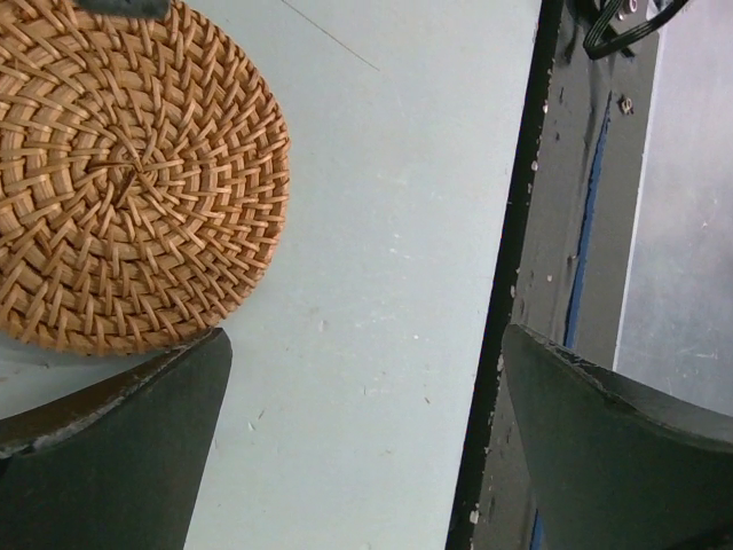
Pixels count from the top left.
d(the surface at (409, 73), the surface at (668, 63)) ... 10.6 inches.
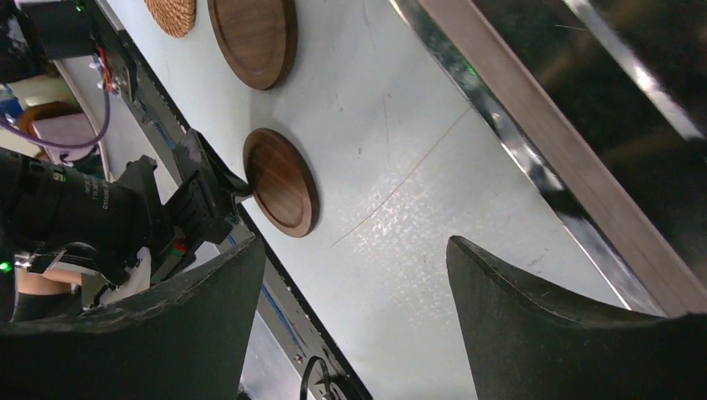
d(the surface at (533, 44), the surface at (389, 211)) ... 4.4 inches.
